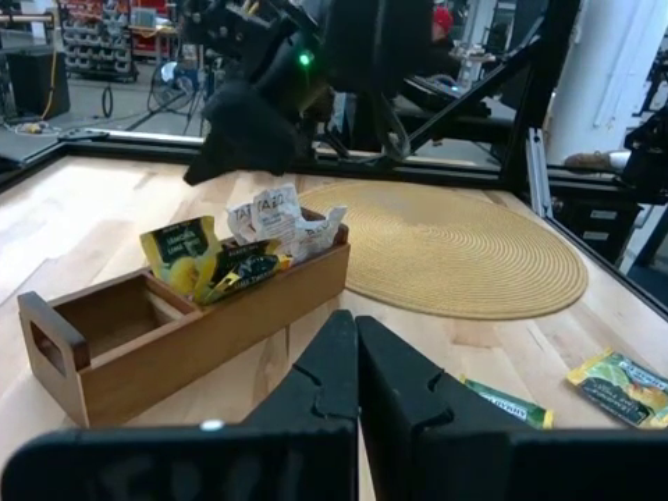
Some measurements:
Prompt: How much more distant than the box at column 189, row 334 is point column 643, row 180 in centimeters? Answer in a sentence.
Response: The distance from the camera to point column 643, row 180 minus the distance to the box at column 189, row 334 comes out to 49.7 cm.

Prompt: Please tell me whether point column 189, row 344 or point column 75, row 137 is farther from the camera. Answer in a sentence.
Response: From the camera's viewpoint, the farther of point column 189, row 344 and point column 75, row 137 is point column 75, row 137.

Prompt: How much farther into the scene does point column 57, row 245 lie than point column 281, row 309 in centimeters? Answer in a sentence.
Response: The range offset of point column 57, row 245 beyond point column 281, row 309 is 9.3 cm.

